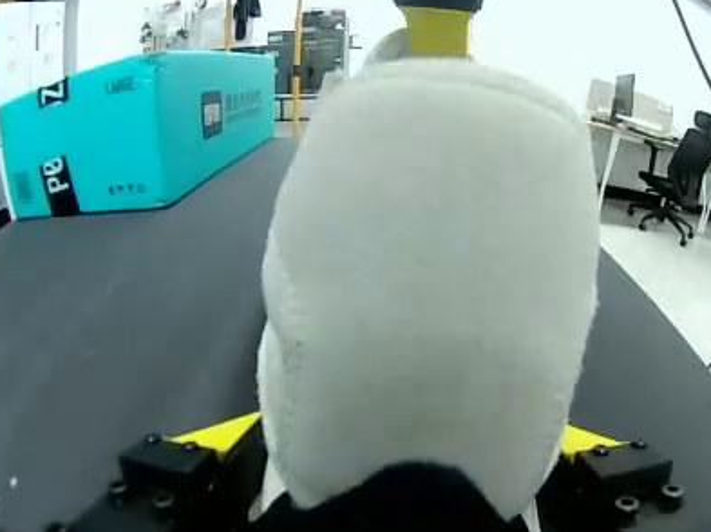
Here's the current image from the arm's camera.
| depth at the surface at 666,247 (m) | 2.10 |
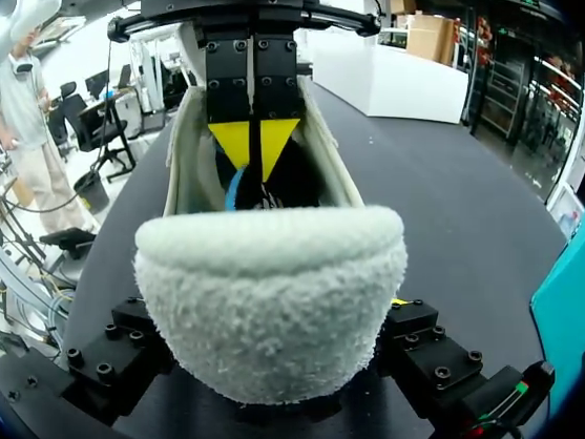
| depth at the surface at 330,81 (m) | 0.51 |
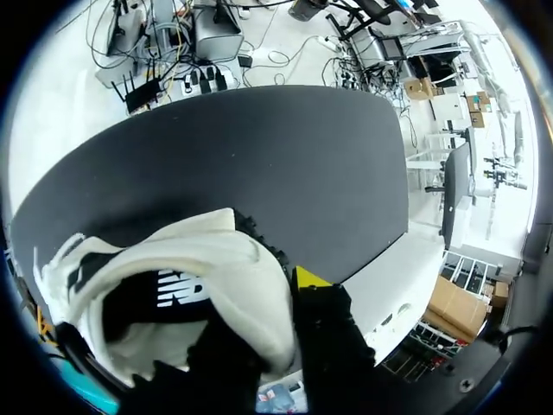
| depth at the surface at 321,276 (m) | 0.33 |
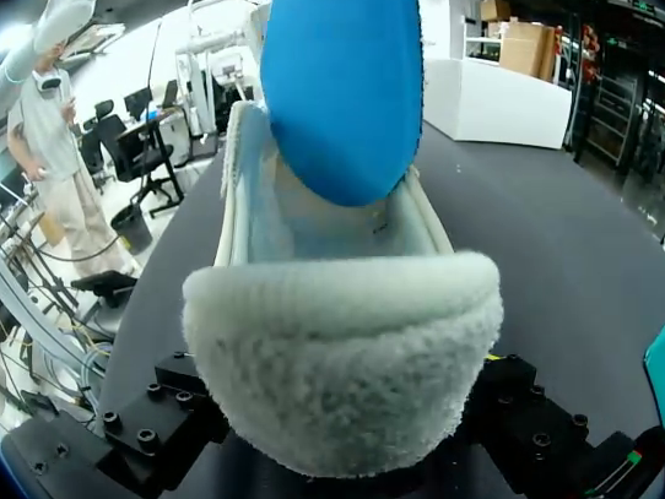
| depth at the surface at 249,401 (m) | 0.04 |
